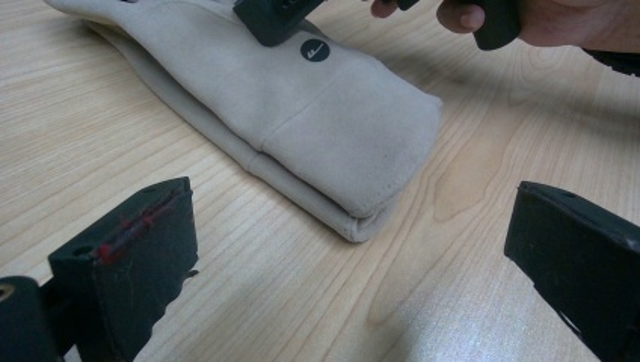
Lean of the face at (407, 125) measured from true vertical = 71°
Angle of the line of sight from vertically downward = 42°
